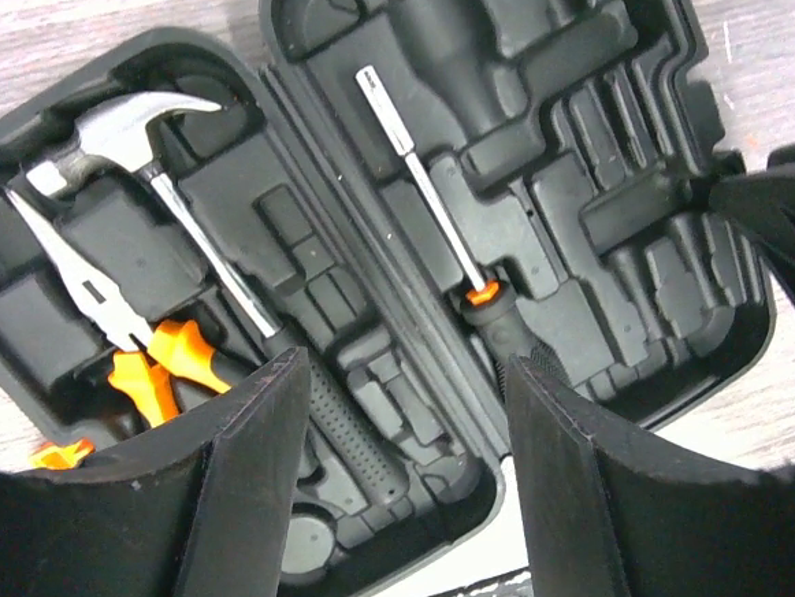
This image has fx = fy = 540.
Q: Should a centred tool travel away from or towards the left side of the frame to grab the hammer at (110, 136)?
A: Towards
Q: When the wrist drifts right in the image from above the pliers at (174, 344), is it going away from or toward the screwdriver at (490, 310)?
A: Toward
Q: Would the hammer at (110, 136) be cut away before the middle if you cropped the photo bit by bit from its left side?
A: Yes
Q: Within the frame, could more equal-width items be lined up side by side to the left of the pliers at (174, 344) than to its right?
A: No
